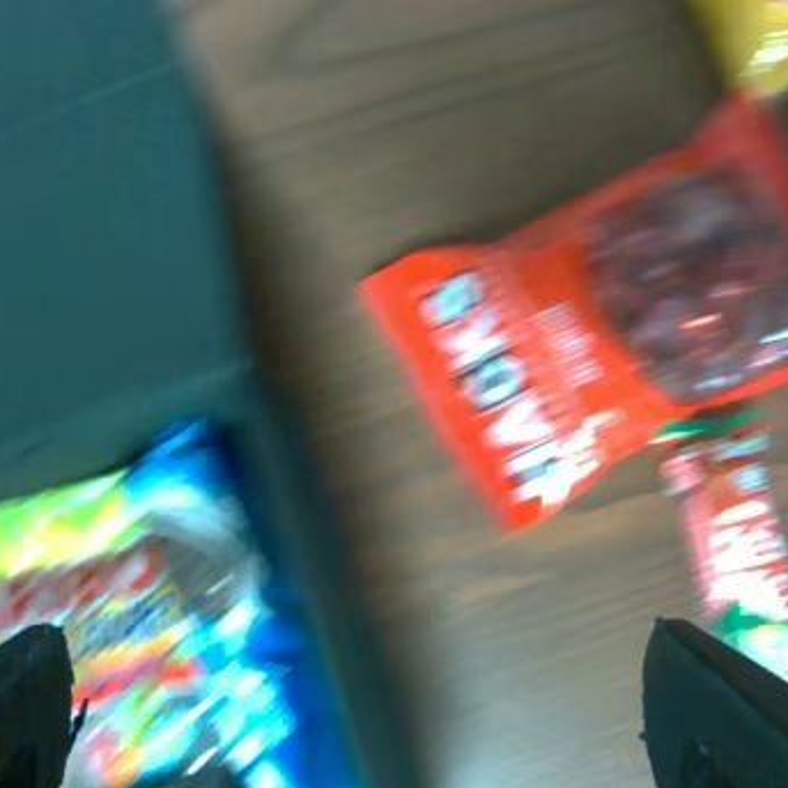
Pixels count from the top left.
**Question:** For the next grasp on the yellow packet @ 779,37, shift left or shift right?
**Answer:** Right.

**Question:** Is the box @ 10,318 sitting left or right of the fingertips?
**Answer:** Left.

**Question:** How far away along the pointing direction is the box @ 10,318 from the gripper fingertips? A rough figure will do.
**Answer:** 0.19m.

